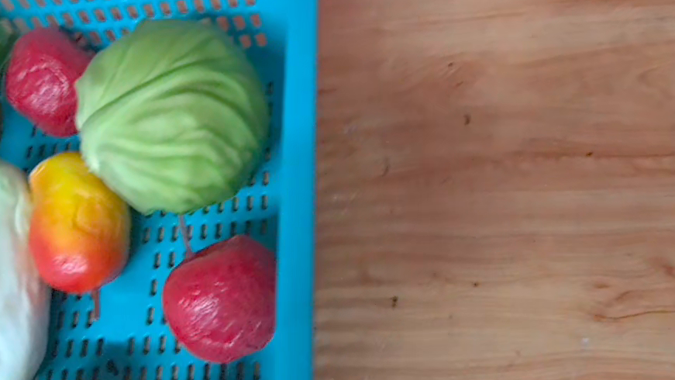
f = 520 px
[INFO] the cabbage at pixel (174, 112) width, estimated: 9.5 centimeters.
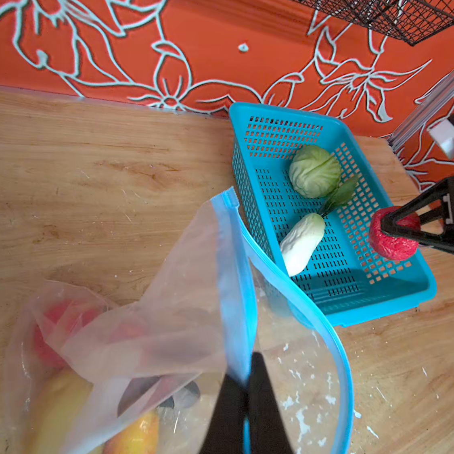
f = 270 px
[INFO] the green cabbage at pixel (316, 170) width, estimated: 9.2 centimeters.
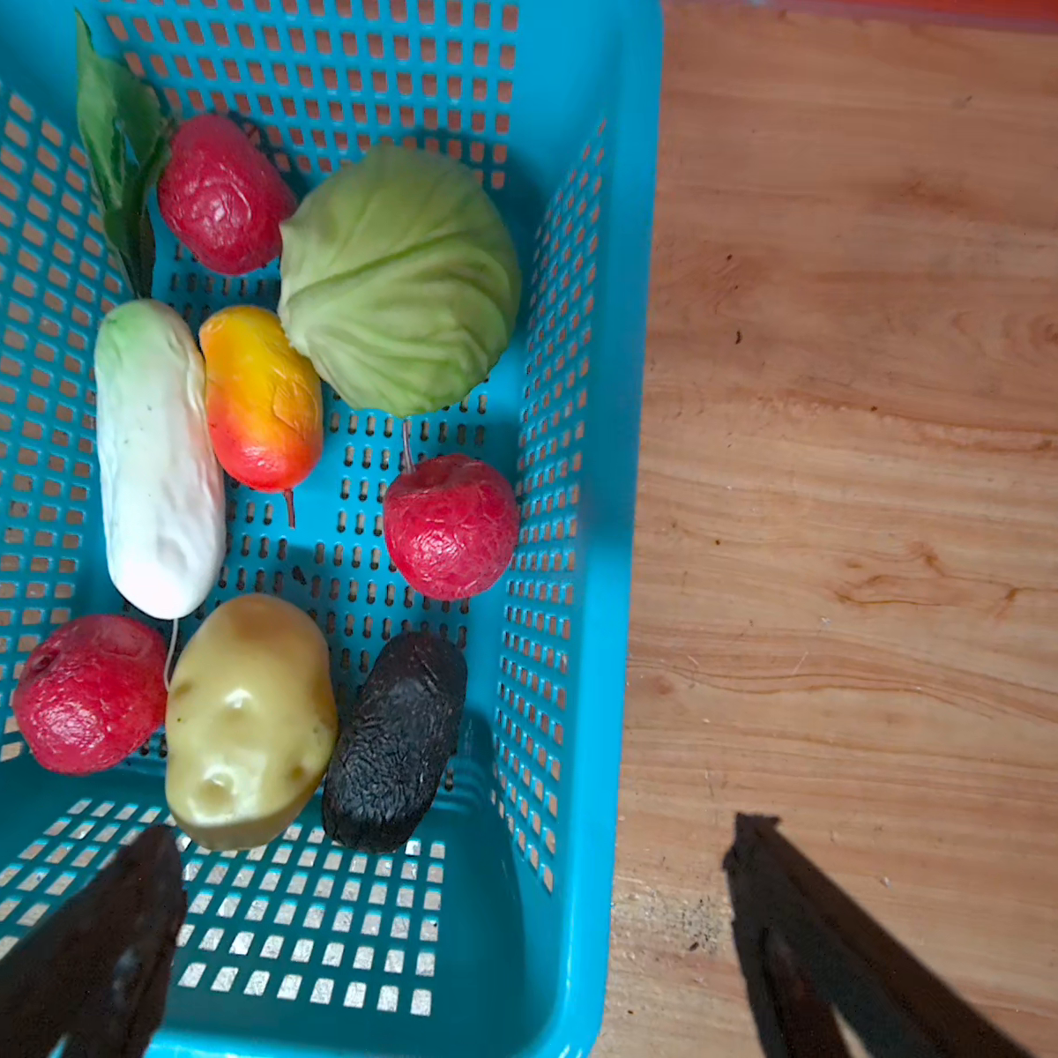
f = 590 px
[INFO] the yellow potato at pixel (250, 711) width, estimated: 6.5 centimeters.
